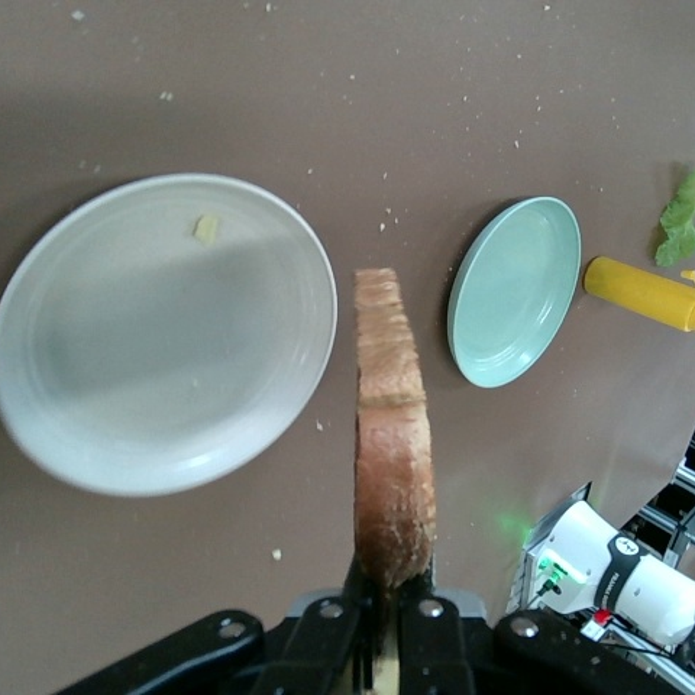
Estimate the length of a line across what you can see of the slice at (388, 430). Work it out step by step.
True span ≈ 1.6 cm
Edges: (356, 430), (429, 430)
Span in pixels = 429 − 356 = 73 px
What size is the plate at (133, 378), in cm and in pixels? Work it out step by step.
True span ≈ 19.8 cm
Edges: (34, 463), (290, 207)
Span in pixels = √((290 − 34)² + (463 − 207)²) = 362 px
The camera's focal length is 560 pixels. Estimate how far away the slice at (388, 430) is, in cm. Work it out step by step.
Distance from the camera = focal length × true span ÷ span in pixels = 560 × 1.6 ÷ 73 = 12.3 cm
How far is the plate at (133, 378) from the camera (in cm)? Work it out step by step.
Distance from the camera = focal length × true span ÷ span in pixels = 560 × 19.8 ÷ 362 = 30.6 cm
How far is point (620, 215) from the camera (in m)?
0.695
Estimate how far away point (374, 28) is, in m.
0.359
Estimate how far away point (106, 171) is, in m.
0.285
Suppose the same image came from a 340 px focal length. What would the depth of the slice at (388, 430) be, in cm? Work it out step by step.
Distance from the camera = focal length × true span ÷ span in pixels = 340 × 1.6 ÷ 73 = 7.5 cm
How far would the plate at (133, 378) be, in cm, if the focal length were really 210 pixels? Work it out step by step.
Distance from the camera = focal length × true span ÷ span in pixels = 210 × 19.8 ÷ 362 = 11.5 cm
